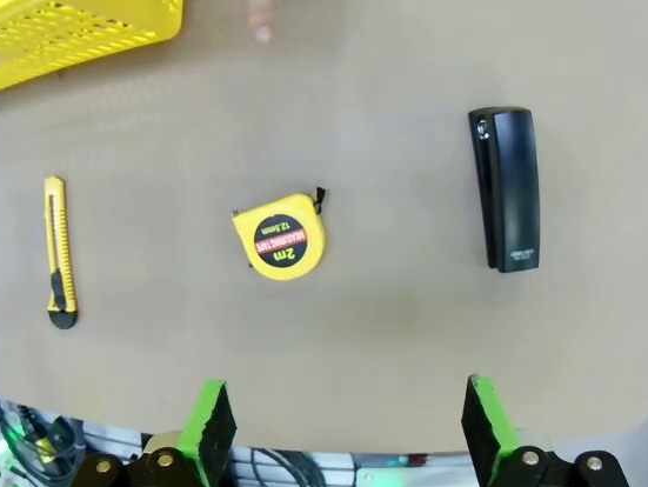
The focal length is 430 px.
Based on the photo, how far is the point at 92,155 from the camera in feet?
1.116

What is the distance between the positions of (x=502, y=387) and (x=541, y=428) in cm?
6.4

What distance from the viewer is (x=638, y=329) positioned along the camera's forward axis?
0.300 meters

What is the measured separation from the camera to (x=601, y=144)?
0.287 metres

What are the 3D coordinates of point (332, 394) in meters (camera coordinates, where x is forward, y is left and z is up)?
(0.339, -0.006, -0.125)

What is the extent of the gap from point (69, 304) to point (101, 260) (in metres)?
0.057

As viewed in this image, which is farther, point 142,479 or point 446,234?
point 446,234

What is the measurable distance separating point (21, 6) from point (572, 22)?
37.8cm

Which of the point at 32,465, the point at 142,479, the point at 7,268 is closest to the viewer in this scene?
the point at 142,479

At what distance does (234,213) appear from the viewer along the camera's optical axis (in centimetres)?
30.9

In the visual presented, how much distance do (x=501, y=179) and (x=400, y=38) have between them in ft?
0.444

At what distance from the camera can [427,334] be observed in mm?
324

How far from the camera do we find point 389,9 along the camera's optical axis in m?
0.296

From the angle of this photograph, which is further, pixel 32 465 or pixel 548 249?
pixel 32 465

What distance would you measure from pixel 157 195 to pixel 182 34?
138mm

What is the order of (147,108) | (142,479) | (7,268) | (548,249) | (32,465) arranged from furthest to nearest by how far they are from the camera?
(32,465)
(7,268)
(147,108)
(548,249)
(142,479)

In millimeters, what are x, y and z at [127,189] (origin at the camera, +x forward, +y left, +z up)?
(339, 169, 46)

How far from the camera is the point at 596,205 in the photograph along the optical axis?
294 millimetres

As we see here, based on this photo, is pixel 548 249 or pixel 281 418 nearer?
pixel 548 249

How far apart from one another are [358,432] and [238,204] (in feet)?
0.706

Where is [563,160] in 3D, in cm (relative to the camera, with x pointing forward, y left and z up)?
(29.4, -18.7, 6.6)

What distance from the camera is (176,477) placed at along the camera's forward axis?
8.3cm

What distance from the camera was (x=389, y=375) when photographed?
33.1cm
